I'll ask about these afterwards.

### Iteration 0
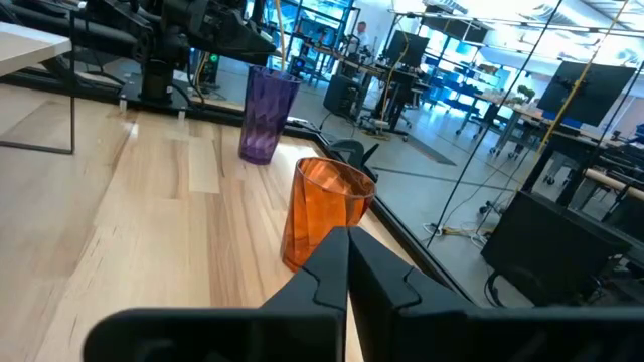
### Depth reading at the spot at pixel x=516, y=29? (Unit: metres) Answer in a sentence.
The picture puts the spot at pixel x=516, y=29 at a depth of 4.29m.


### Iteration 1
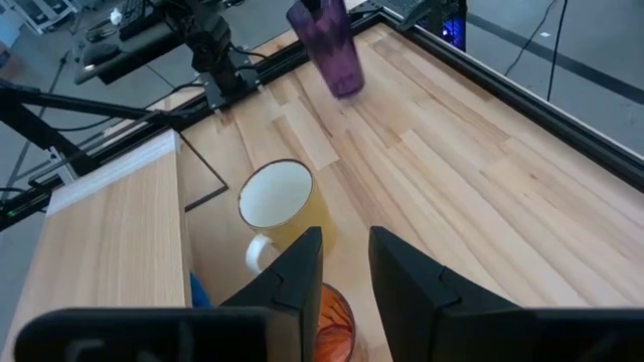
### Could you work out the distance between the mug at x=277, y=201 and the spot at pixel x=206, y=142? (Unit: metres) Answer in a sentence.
The straight-line distance between the mug at x=277, y=201 and the spot at pixel x=206, y=142 is 0.37m.

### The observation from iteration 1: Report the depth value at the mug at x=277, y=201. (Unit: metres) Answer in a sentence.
Measured from the camera, the mug at x=277, y=201 is 0.37m away.

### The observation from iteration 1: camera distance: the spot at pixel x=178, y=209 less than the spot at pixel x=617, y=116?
Yes.

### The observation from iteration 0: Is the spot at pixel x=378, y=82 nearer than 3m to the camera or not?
No.

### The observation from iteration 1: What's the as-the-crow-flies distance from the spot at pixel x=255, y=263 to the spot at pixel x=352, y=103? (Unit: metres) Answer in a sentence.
From the spot at pixel x=255, y=263 to the spot at pixel x=352, y=103 it is 0.37m.

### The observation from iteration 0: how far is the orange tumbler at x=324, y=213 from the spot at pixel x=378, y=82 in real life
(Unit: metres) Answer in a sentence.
Going straight from the spot at pixel x=378, y=82 to the orange tumbler at x=324, y=213 covers 4.35m.

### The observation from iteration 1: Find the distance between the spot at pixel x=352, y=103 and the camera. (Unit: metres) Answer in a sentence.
The z-distance from the camera to the spot at pixel x=352, y=103 is 0.60m.

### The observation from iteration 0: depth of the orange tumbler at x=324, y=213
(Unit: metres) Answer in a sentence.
The depth at the orange tumbler at x=324, y=213 is 0.32m.

